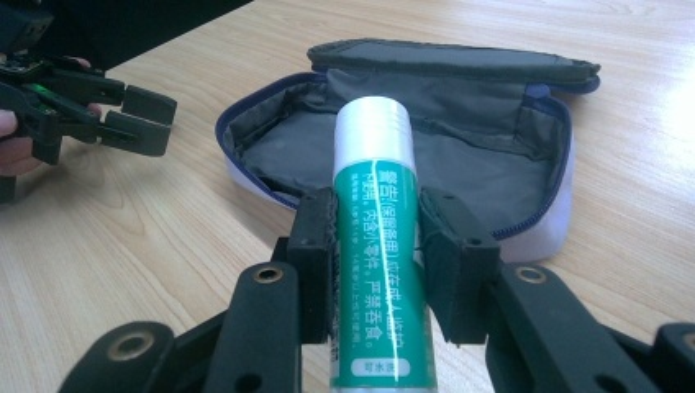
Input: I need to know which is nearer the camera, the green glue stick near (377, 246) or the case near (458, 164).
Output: The green glue stick.
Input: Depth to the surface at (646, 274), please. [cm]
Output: 17.4 centimeters.
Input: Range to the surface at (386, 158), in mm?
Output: 100 millimeters.
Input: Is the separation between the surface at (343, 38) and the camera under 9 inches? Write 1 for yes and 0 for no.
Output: 0
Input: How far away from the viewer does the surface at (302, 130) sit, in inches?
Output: 10.8 inches.
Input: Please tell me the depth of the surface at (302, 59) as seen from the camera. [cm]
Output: 38.1 centimeters.
